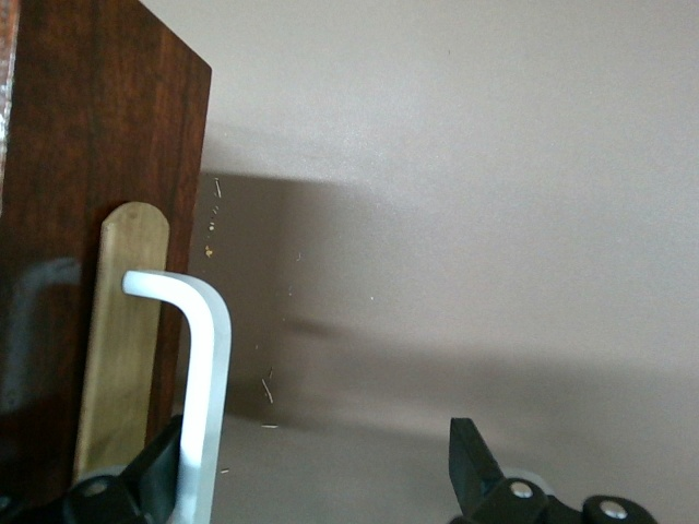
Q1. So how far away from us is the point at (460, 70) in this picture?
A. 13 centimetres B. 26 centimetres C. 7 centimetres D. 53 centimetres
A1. B

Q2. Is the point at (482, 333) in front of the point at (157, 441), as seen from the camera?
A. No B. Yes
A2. A

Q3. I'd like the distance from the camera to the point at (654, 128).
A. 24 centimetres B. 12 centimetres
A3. A

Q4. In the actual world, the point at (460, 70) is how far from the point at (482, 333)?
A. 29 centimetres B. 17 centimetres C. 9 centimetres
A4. B

